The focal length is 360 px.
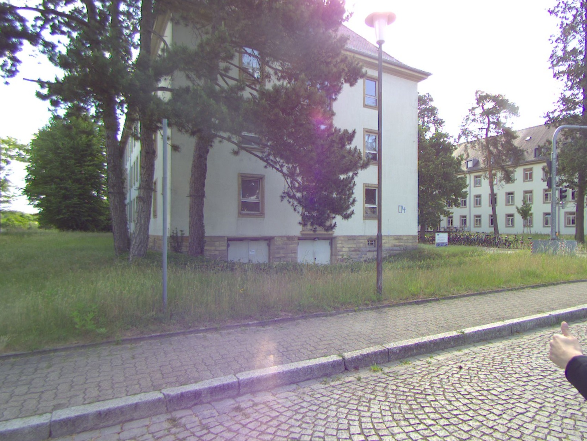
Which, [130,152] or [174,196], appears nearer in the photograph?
[174,196]

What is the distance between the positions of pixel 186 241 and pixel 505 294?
37.0ft

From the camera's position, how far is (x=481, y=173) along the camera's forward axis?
5327 centimetres

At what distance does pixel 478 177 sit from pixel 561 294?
208ft

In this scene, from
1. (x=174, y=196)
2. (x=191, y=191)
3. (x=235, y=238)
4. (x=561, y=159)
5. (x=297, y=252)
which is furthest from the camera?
(x=561, y=159)

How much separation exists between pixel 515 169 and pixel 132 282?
65.8m

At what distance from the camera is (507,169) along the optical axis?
50.0m

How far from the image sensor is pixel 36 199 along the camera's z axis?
4422 centimetres

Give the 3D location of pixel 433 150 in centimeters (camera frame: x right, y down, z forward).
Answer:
(1547, -737, 3937)

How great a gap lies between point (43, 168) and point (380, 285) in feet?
154

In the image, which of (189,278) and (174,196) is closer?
(189,278)

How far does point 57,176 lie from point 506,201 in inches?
2584

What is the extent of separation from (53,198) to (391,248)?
123ft

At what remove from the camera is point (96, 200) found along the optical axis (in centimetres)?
5602

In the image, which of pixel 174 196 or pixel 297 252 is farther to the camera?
pixel 297 252

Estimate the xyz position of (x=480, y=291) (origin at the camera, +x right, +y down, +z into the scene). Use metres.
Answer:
(4.13, 1.52, 7.86)

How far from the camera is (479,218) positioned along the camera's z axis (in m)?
63.9

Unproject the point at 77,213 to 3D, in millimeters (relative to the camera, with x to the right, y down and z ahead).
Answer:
(-25600, -769, 43789)

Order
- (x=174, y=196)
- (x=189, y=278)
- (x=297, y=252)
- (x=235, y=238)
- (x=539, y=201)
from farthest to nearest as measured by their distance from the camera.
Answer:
(x=539, y=201) > (x=297, y=252) > (x=235, y=238) > (x=174, y=196) > (x=189, y=278)

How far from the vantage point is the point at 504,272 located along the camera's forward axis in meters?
9.65

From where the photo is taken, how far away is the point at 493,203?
6151cm

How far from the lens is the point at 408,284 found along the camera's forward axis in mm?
7694

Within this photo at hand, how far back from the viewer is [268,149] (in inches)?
528
